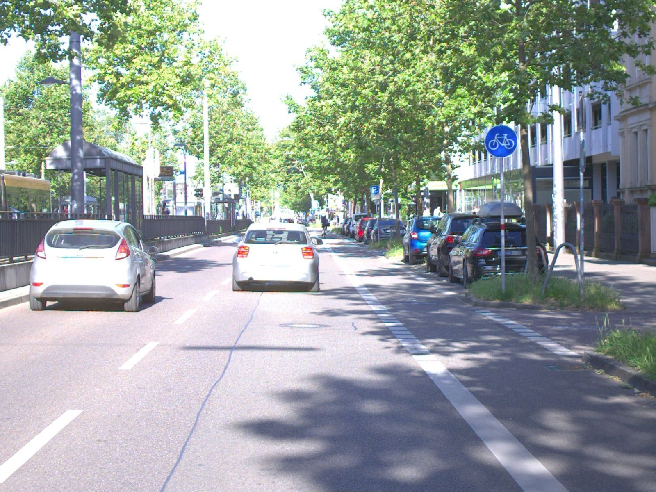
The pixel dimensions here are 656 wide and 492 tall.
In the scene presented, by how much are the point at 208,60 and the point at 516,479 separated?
49931mm

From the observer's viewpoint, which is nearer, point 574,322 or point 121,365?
point 121,365

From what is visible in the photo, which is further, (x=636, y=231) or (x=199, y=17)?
(x=199, y=17)

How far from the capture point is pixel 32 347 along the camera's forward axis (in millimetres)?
15683

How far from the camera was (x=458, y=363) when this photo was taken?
14.8m

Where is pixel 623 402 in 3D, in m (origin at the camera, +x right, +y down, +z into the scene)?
(2.50, 1.32, 11.91)

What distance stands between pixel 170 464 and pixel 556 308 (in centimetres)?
1585

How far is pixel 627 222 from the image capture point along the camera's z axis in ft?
142

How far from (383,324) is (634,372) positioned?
21.7 feet

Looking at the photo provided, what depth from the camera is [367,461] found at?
8.95 m

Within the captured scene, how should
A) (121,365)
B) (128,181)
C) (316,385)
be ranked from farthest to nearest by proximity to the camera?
(128,181) > (121,365) > (316,385)

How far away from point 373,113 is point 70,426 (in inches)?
1370

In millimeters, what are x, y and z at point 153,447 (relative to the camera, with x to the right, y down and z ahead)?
(-1151, 1320, 9234)

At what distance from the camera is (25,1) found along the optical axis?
28865 mm

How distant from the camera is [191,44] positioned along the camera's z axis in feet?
186

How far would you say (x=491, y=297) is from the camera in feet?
81.9

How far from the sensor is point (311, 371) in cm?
1390

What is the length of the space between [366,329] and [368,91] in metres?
31.4

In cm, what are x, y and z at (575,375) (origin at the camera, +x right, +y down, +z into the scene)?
(245, 128, 1394)

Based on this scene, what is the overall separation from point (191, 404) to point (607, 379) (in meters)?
4.40

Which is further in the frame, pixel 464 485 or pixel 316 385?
pixel 316 385

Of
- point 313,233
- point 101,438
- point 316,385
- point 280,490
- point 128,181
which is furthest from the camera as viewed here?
point 128,181

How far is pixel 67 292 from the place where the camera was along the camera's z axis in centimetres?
2090
